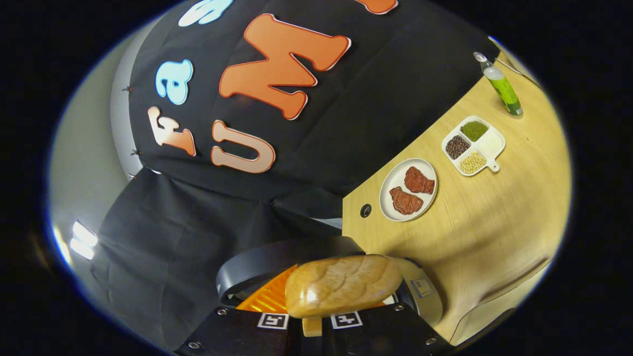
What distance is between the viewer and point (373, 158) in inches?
26.84

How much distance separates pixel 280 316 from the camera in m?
0.063

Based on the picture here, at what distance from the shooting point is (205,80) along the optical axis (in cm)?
42.8

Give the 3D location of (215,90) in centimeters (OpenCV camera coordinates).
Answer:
(-34.3, -35.2, 46.7)

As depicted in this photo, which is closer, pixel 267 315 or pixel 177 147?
pixel 267 315

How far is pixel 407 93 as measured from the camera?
0.442 m

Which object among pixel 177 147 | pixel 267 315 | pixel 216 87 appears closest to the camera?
pixel 267 315

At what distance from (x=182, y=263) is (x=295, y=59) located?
1.276 metres

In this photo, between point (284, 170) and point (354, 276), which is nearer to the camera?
point (354, 276)

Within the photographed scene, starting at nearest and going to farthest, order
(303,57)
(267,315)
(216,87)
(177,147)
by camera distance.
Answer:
(267,315)
(303,57)
(216,87)
(177,147)

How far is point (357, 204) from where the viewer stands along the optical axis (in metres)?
0.742

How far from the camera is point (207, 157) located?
728mm

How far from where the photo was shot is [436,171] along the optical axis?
42.4 cm

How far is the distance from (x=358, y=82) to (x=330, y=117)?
0.171 metres

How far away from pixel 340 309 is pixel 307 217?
94.9 centimetres

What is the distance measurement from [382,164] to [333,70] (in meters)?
0.457

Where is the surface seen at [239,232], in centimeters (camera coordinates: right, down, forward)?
(-42.0, 33.7, 85.5)

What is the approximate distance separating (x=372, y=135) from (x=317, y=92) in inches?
10.31

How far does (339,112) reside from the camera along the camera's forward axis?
1.786ft

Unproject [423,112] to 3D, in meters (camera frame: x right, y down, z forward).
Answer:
(0.365, -0.254, 0.480)

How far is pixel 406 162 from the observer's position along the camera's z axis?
520 mm

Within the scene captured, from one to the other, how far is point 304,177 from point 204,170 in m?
0.528
